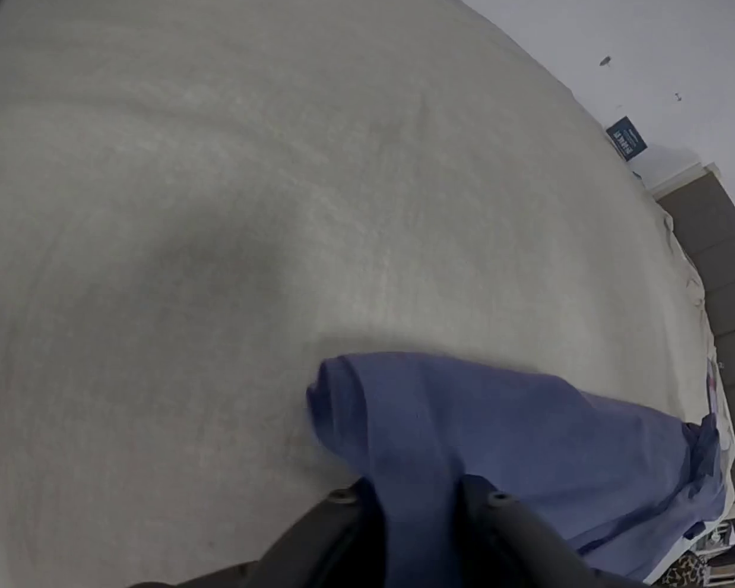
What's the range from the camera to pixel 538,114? The depth is 38.6 centimetres.
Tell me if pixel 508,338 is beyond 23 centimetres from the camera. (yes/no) No
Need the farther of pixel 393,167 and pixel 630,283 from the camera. Pixel 630,283.
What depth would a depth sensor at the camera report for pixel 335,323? It's about 12.2 centimetres away.
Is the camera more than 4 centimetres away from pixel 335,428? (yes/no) Yes
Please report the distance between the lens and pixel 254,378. It's 10.1 centimetres away.
